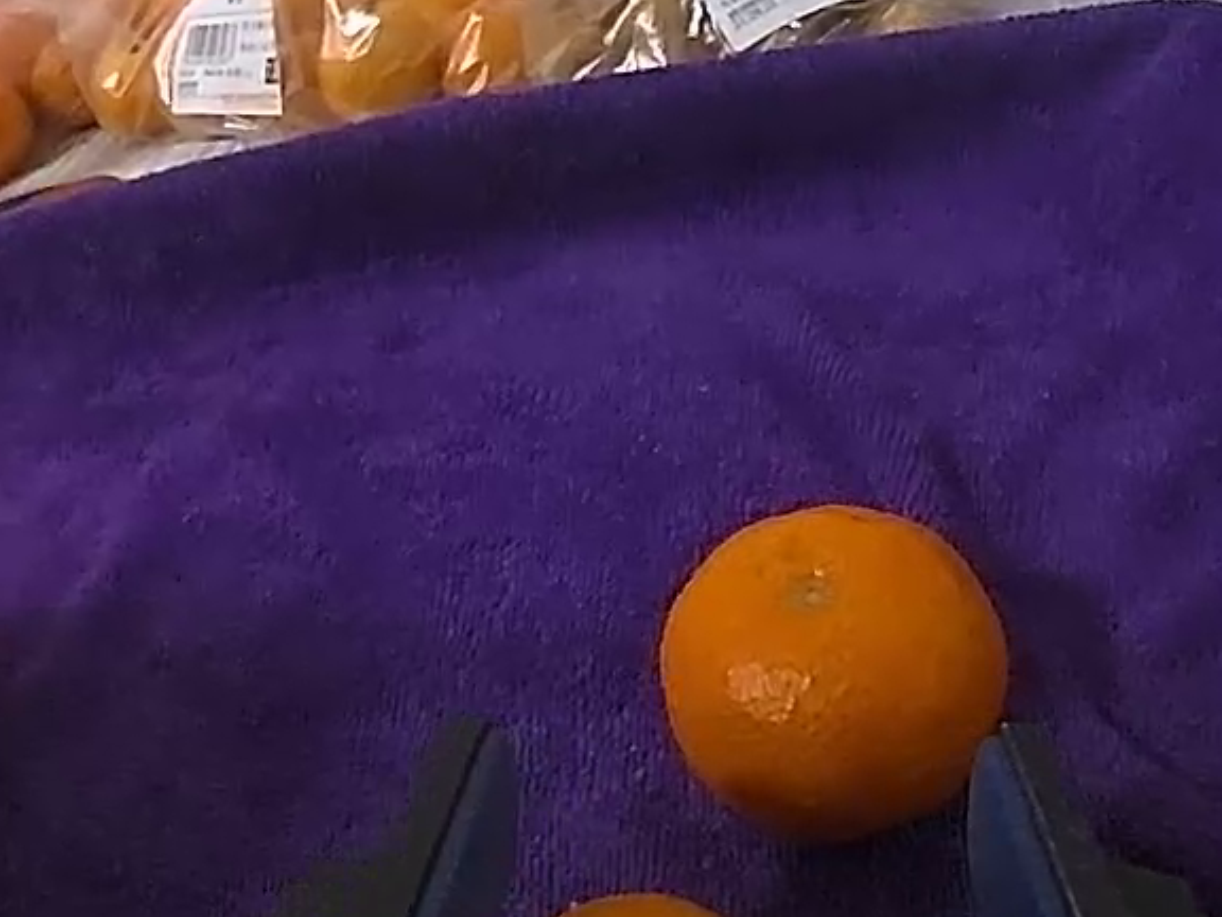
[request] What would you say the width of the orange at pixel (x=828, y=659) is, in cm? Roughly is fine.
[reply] 4
